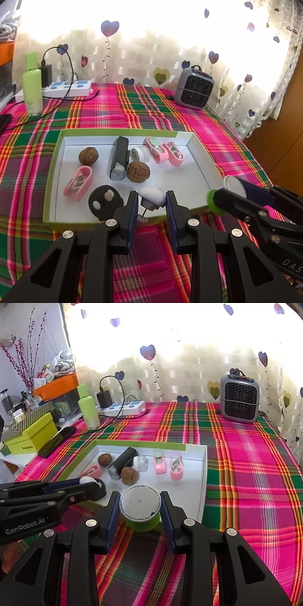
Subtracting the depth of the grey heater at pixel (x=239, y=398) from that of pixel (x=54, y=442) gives 9.0 cm.
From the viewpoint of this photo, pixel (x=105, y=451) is 32.1 cm away.
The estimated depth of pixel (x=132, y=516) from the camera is 10.1 cm.
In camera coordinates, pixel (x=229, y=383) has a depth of 30.4 cm.
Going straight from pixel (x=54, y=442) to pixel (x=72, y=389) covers 30.3 cm.
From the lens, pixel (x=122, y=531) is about 17.3 cm away.
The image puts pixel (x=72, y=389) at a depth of 54.6 cm.
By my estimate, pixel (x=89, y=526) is 6.9 cm from the camera.
